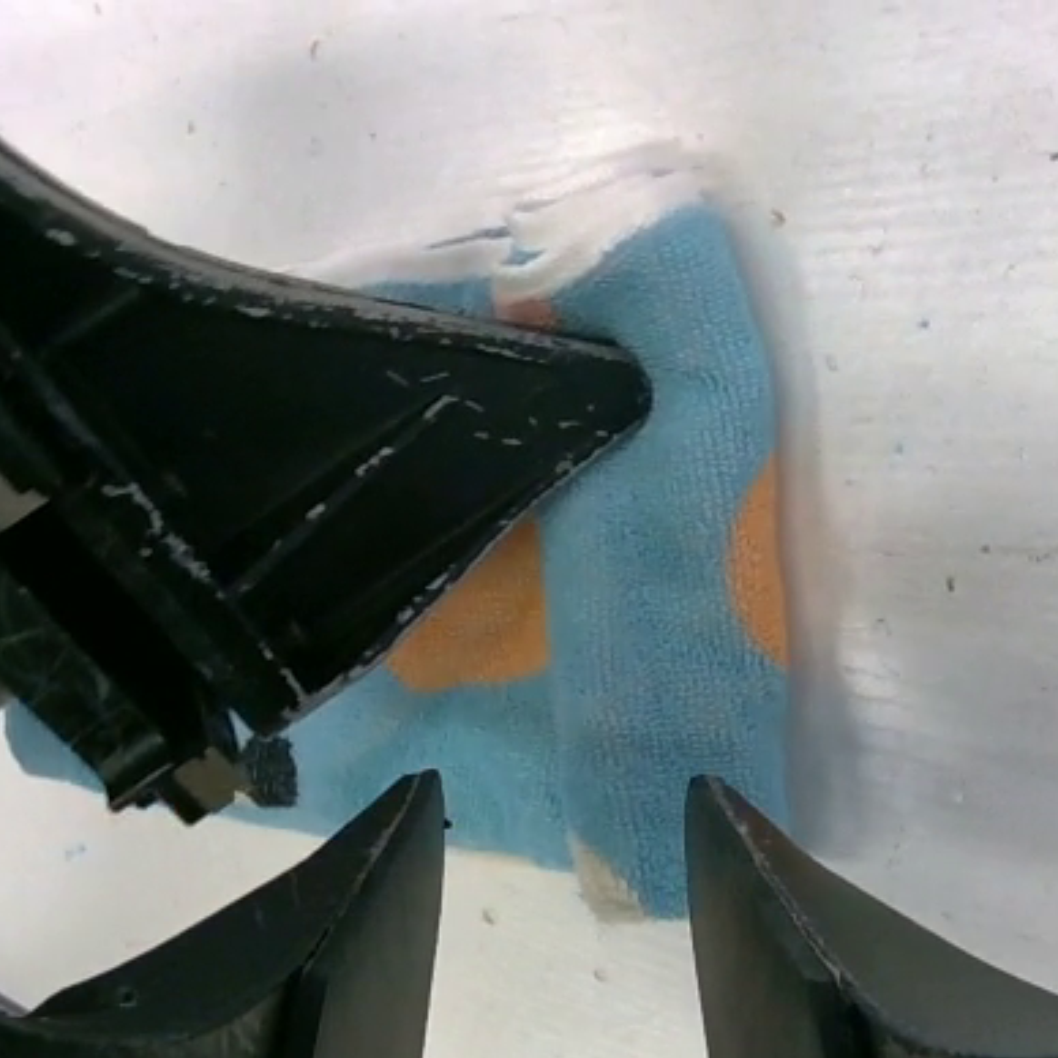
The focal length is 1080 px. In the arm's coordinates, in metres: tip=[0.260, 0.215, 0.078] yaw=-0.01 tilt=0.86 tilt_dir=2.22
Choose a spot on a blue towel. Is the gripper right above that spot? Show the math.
Blue towel: pixel (601, 666)
Where the gripper would land: (714, 728)
Error right in the image ≈ -0.020 m
Error up in the image ≈ 0.009 m
Image right, in the arm's axes = (cos(yaw), sin(yaw)) = (cos(-0.01), sin(-0.01)) = (1.000, -0.010)
Image up, in the arm's axes = (-sin(yaw), cos(yaw)) = (0.010, 1.000)
Move = error right · image right + error up · image up = -0.020 · (1.000, -0.010) + 0.009 · (0.010, 1.000) = (-0.020, 0.009) m
Target = tip + move = (0.260, 0.215) + (-0.020, 0.009) = (0.240, 0.224) m
Distance to move = √((-0.020)² + 0.009²) = 0.022 m
Lined up (within 0.02 m)? 0.022 ≥ 0.02, so no
